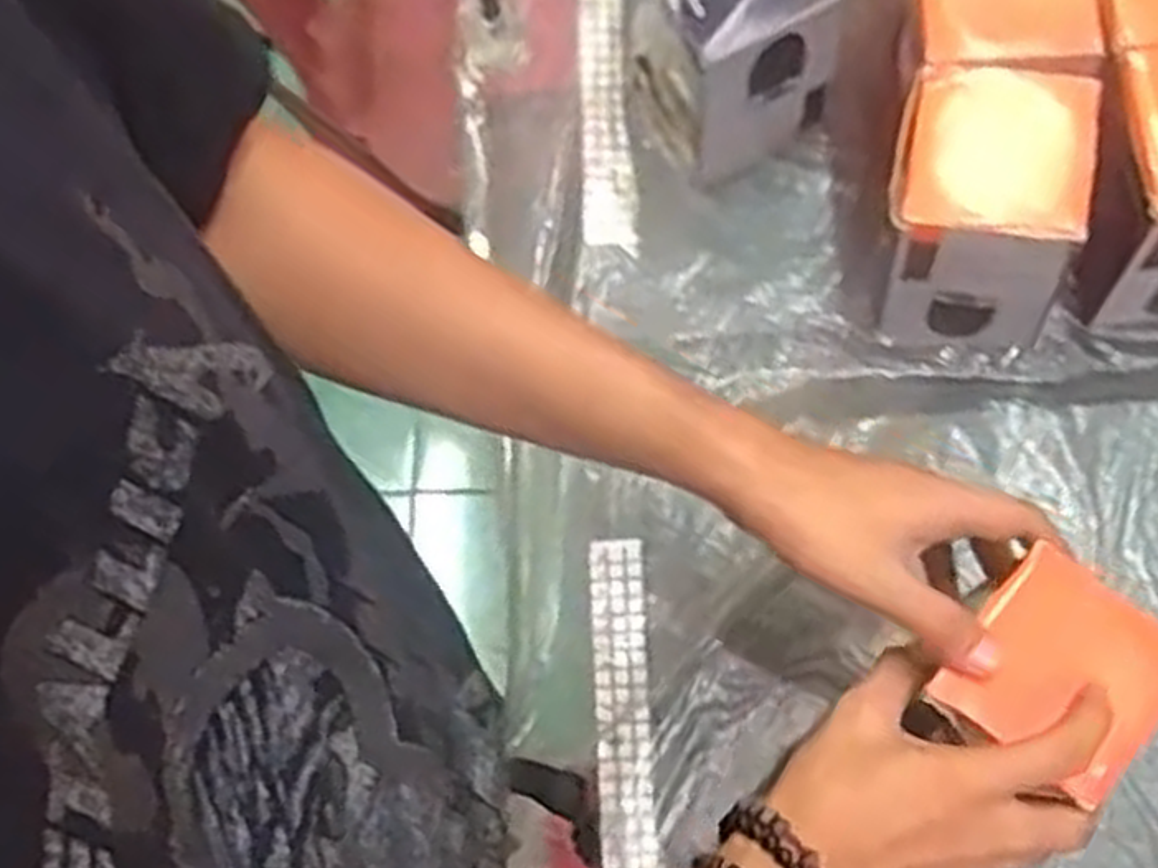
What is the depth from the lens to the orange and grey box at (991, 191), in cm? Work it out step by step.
Opposite edges: (989, 65), (989, 352)
Actual size parallel to the image plane: about 15.3 cm
Apparent size = 352 - 65 = 287 px
Focal length: about 1240 px
Distance from the camera = focal length * actual size / apparent size = 1240 * 15.3 / 287 = 66.1 cm
